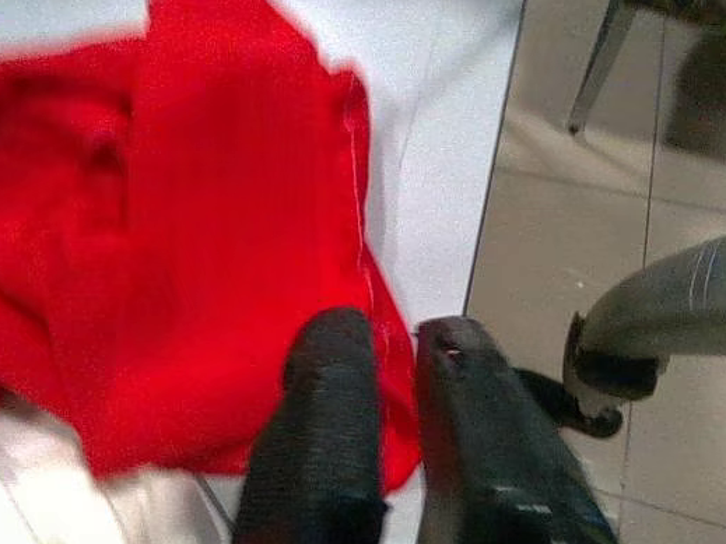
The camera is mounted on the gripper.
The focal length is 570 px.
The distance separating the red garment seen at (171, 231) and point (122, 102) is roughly 5.6 cm.
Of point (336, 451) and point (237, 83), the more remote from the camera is point (237, 83).
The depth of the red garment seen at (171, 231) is 20.2 cm.
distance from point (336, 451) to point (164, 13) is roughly 23.8 cm
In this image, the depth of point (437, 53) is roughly 28.5 cm.
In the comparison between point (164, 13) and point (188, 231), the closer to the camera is point (188, 231).
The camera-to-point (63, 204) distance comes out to 19.6 cm.
